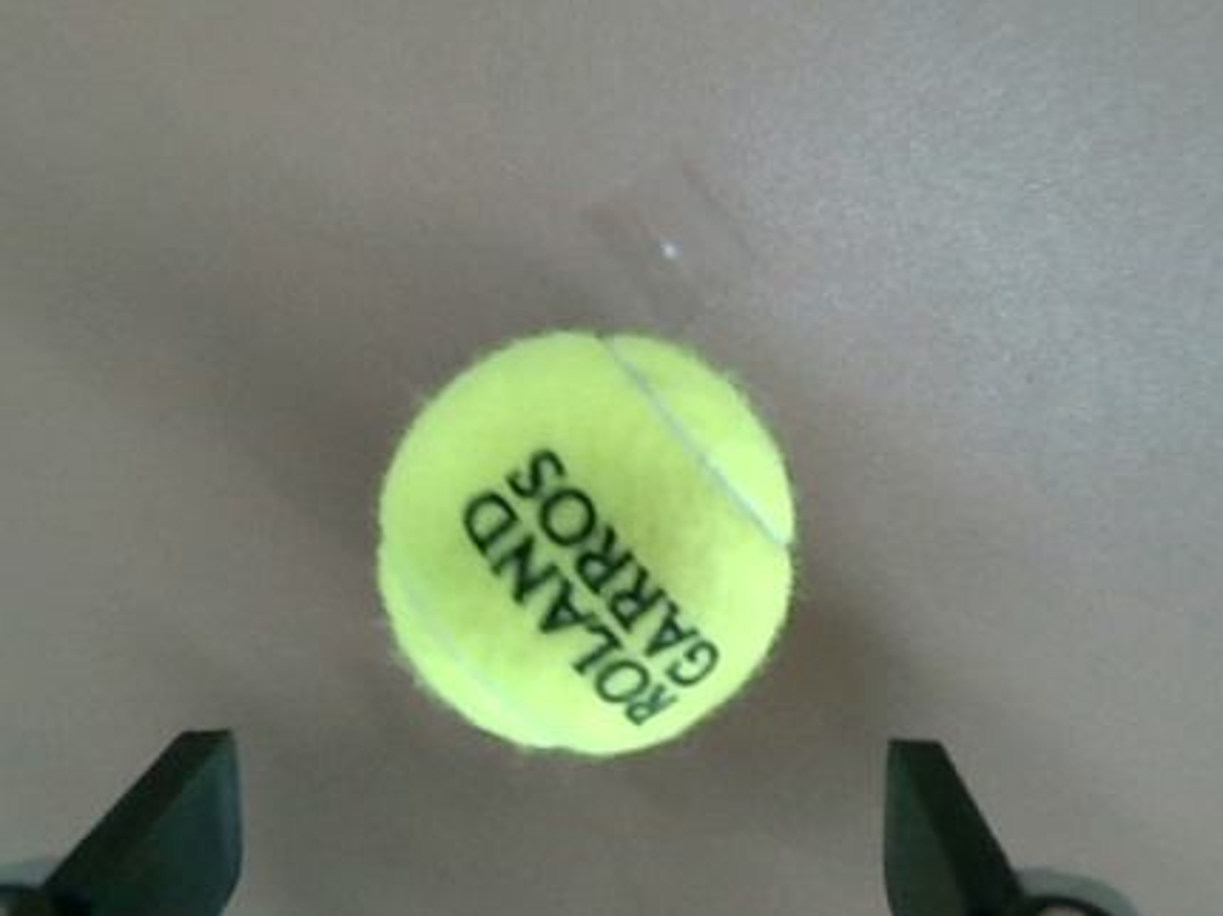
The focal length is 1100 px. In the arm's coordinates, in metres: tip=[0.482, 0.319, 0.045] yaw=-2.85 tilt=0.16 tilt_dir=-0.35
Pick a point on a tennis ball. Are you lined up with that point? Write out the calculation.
Tennis ball: at (584, 504)
Where the gripper would land: (573, 762)
Gap right in the image ≈ 0.004 m
Gap up in the image ≈ 0.041 m
Image right, in the arm's axes = (cos(yaw), sin(yaw)) = (cos(-2.85), sin(-2.85)) = (-0.958, -0.287)
Image up, in the arm's axes = (-sin(yaw), cos(yaw)) = (0.287, -0.958)
Move = gap right * image right + gap up * image up = 0.004 * (-0.958, -0.287) + 0.041 * (0.287, -0.958) = (0.008, -0.040) m
New position = tip + move = (0.482, 0.319) + (0.008, -0.040) = (0.490, 0.279) m
Length of the move = sqrt(0.008^2 + (-0.040)^2) = 0.041 m
Lined up (within 0.02 m)? 0.041 >= 0.02, so no
